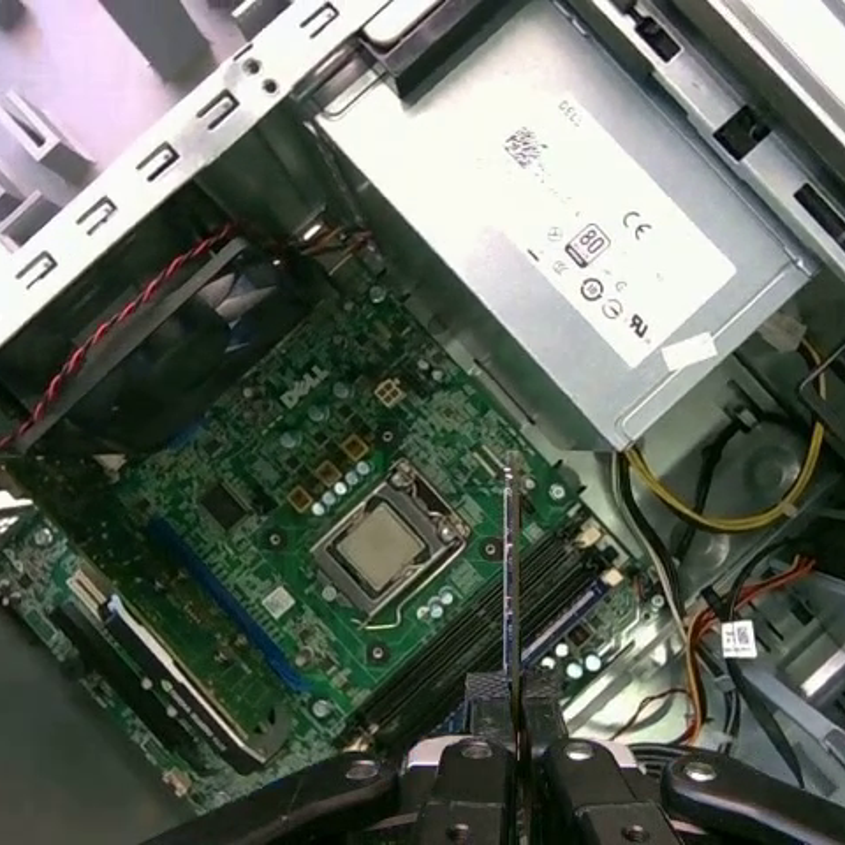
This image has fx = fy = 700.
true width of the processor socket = 0.066 m
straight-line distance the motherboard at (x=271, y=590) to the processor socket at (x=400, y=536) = 0.070 m
